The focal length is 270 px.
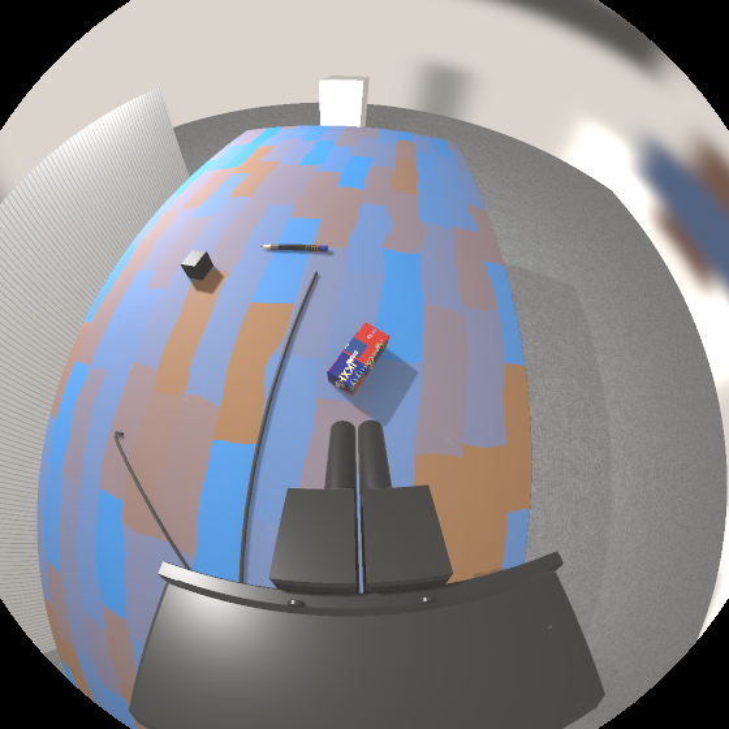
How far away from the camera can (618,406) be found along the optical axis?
3.196 feet

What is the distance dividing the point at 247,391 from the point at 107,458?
7.86 inches

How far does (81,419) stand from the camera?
7.84 inches

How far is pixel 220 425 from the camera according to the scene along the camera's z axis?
8.70 inches

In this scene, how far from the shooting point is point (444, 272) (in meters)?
0.313

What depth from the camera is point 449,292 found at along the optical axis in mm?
300

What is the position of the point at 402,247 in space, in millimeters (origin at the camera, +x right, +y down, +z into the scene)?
(50, -151, 326)

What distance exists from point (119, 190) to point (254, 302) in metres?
0.708

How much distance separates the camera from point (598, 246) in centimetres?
158.6

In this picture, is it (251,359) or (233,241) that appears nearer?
(251,359)

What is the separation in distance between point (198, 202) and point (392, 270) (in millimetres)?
388

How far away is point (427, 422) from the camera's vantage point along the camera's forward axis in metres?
0.236

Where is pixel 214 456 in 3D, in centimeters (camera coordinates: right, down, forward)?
(-13.7, 8.3, 20.9)

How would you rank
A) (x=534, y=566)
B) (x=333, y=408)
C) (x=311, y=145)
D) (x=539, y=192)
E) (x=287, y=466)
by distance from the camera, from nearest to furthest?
(x=534, y=566) < (x=287, y=466) < (x=333, y=408) < (x=311, y=145) < (x=539, y=192)

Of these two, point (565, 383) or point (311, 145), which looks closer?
point (311, 145)

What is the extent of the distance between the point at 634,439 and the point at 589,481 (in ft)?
1.655

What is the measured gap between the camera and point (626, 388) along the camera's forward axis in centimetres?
102.4
